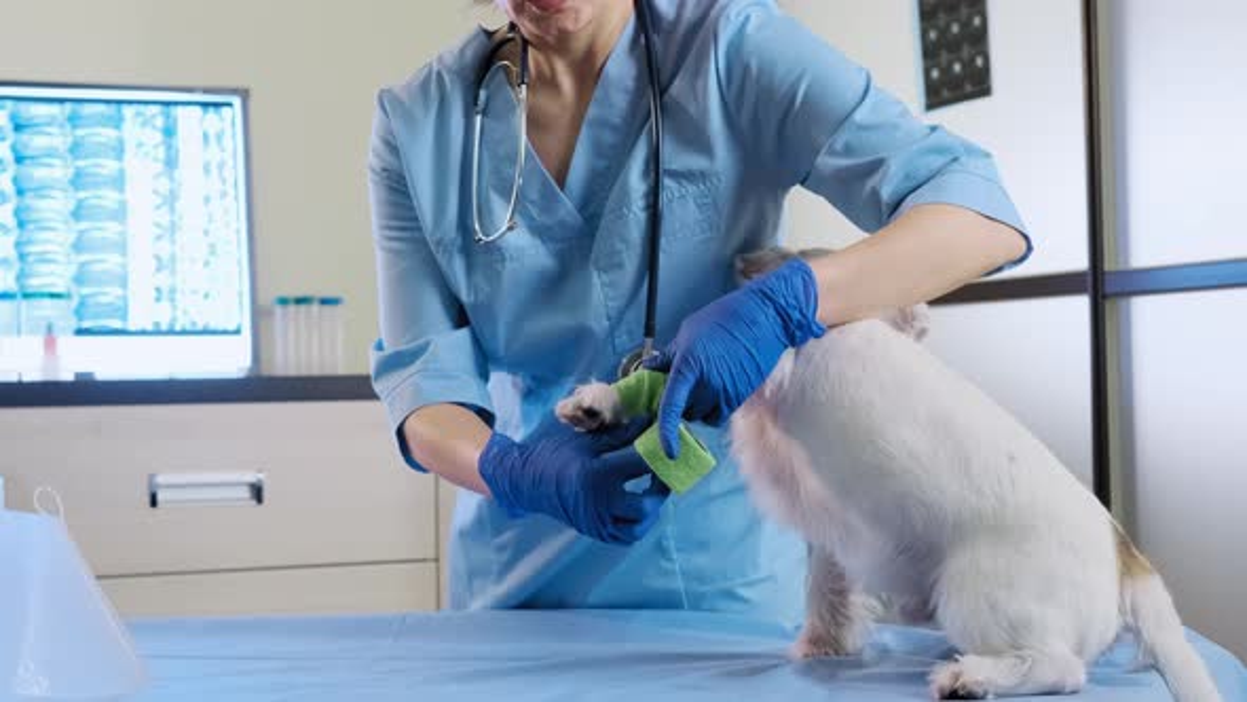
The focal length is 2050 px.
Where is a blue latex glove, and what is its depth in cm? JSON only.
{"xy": [734, 347], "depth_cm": 157.9}
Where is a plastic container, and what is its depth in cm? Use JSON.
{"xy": [282, 335], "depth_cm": 301.4}
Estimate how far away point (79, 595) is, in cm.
145.3
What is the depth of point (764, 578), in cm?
191.2
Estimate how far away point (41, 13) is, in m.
3.011
